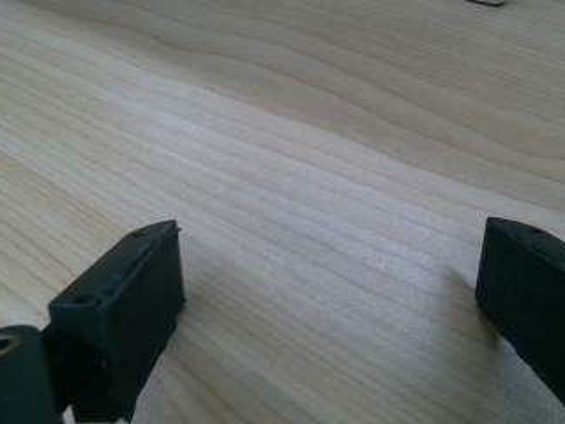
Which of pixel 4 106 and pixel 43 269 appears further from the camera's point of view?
pixel 4 106

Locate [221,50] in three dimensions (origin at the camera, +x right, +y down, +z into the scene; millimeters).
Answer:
(-24, -63, 151)

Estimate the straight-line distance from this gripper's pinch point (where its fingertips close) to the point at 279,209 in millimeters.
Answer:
16

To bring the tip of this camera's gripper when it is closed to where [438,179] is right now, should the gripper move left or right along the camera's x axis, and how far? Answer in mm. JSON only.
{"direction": "right", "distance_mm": 36}

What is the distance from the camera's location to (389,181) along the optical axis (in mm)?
119

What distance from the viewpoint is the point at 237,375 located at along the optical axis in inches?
3.69

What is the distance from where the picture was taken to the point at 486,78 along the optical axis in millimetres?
140

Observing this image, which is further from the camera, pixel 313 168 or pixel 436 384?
pixel 313 168

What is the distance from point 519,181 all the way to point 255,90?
0.309 ft

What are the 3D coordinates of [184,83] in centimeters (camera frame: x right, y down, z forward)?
(-3.6, -4.7, 14.3)

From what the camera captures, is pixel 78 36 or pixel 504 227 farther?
pixel 78 36

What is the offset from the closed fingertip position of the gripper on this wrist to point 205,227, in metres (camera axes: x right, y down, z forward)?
(-0.036, -0.002, 0.002)

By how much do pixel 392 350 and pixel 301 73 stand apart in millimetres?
102

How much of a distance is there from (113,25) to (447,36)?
5.38 inches

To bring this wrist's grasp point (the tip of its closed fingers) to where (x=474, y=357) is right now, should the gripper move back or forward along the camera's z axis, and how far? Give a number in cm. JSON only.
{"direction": "back", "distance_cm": 1.9}

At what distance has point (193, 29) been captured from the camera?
158mm

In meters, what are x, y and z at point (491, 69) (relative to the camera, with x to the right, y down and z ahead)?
(0.080, -0.054, 0.142)

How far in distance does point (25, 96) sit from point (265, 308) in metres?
0.118

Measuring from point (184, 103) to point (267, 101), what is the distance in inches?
1.16

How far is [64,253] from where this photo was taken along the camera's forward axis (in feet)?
0.364

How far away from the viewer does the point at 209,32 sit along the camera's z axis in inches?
6.16

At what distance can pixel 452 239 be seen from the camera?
0.358ft

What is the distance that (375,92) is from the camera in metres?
0.138

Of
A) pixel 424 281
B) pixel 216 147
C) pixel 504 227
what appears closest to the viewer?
pixel 504 227

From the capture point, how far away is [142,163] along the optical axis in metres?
0.126

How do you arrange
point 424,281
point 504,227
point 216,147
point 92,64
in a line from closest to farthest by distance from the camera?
point 504,227, point 424,281, point 216,147, point 92,64

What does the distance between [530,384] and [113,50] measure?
0.577 feet
